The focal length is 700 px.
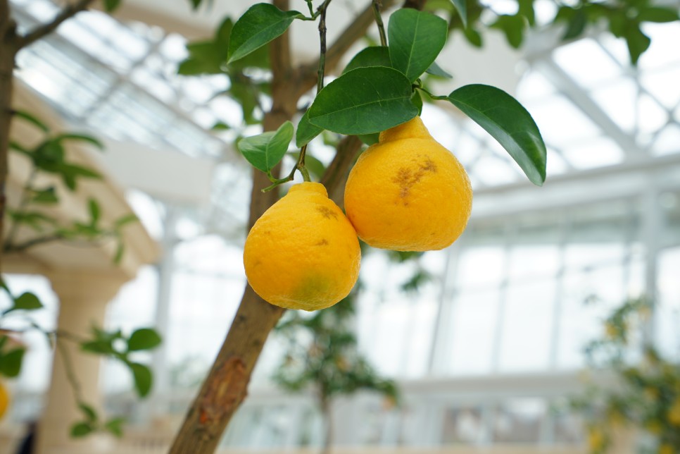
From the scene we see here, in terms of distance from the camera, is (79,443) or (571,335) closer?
(79,443)

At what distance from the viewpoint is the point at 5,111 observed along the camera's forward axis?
1.12m

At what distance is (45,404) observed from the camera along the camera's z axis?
14.2 ft

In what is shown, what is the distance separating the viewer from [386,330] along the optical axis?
14.7 m

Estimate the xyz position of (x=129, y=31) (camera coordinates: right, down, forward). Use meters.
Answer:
(-3.88, -3.61, 12.85)

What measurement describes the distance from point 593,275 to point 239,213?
11181mm

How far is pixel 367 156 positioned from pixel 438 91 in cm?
328

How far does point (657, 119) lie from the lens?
9719 mm

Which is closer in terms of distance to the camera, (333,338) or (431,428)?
(333,338)

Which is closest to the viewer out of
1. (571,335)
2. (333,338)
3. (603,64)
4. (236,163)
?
(333,338)

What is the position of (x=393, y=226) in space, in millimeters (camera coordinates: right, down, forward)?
(40, 0, 520)

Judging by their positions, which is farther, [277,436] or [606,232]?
[277,436]

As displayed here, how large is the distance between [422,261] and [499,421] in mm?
3108

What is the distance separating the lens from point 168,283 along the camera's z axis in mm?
17359

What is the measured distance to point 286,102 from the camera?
3.09ft

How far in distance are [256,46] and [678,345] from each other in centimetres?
844

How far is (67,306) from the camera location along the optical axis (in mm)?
4598

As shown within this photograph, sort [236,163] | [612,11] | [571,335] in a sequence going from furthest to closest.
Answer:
[236,163] > [571,335] > [612,11]

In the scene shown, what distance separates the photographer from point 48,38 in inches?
514

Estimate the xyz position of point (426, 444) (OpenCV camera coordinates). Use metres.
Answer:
(1.62, 4.04, 12.94)

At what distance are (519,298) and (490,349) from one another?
1063 millimetres

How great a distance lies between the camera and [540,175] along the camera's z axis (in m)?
0.50

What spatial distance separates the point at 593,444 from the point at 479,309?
643 cm
